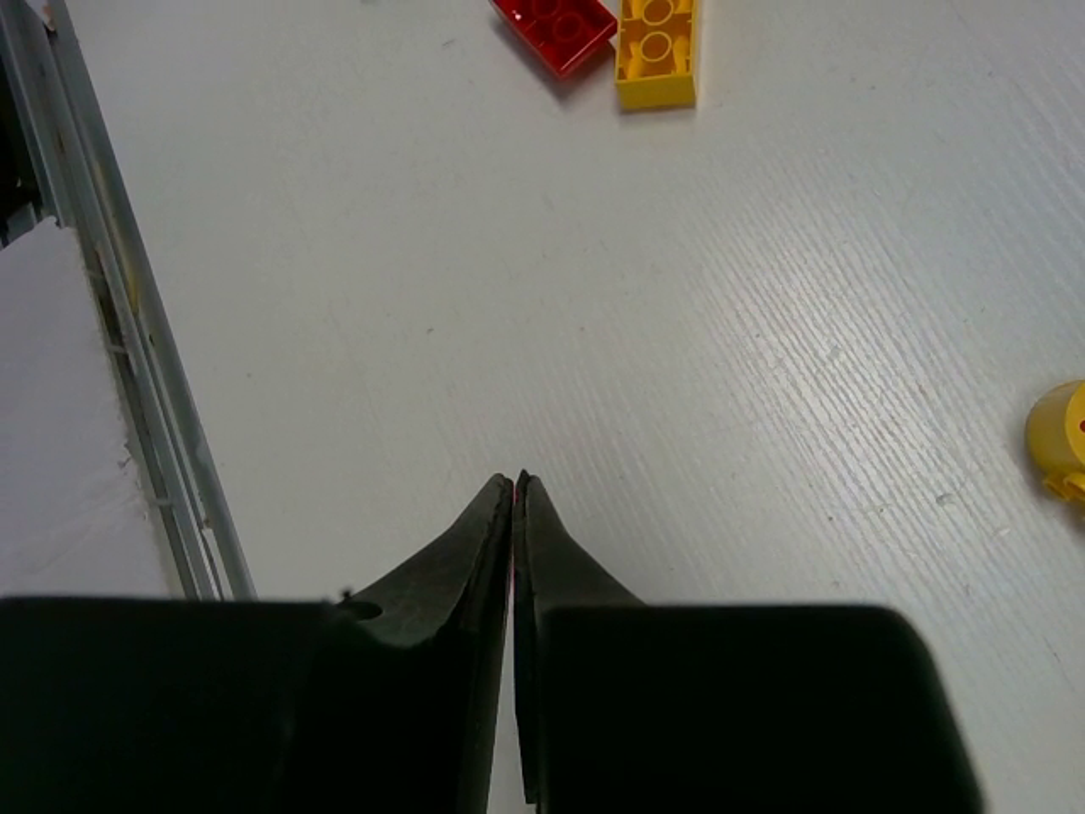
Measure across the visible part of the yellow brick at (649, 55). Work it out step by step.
Physical size ≈ 3.3 cm
Edge pixels: (617, 55), (695, 57)
Size in pixels = √((695 - 617)² + (57 - 55)²) = 78 px
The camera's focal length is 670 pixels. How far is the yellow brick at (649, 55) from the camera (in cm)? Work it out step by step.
Distance from the camera = focal length · physical size / size in pixels = 670 · 3.3 / 78 = 28.3 cm
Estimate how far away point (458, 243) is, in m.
0.308
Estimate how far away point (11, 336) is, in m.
0.385
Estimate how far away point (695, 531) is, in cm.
26.0
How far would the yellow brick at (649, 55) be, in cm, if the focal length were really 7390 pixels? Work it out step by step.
Distance from the camera = focal length · physical size / size in pixels = 7390 · 3.3 / 78 = 312.7 cm
